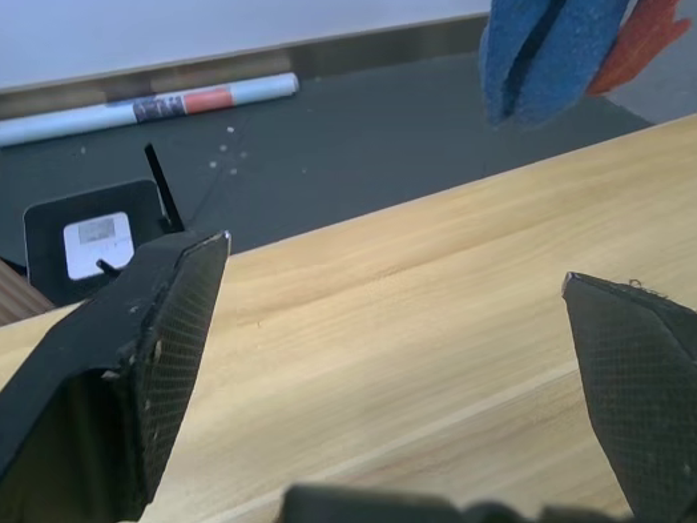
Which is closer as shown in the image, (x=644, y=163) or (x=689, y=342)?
(x=689, y=342)

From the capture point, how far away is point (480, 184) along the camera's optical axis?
303mm

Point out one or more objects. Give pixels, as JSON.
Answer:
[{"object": "blue socks", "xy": [559, 15]}, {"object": "rolled tube", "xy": [139, 111]}]

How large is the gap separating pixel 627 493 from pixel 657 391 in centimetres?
1.9

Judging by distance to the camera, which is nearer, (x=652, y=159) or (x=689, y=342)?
(x=689, y=342)

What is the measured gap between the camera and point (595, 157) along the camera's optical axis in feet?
1.041

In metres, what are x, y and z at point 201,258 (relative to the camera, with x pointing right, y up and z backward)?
(-0.024, 0.000, -0.087)

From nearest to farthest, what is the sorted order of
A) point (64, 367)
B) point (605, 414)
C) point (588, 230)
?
point (64, 367), point (605, 414), point (588, 230)

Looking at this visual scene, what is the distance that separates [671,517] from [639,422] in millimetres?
13

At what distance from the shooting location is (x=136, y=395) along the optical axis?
2.45 inches

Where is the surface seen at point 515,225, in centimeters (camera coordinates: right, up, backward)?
(9.3, 2.0, -29.0)

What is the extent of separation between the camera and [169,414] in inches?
2.89

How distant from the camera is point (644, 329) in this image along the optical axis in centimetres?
7.7

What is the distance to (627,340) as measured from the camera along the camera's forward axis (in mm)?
81

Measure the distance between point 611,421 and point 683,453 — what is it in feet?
0.059

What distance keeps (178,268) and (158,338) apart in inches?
0.49

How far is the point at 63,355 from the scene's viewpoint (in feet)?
0.204

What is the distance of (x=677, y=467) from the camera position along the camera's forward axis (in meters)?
0.069
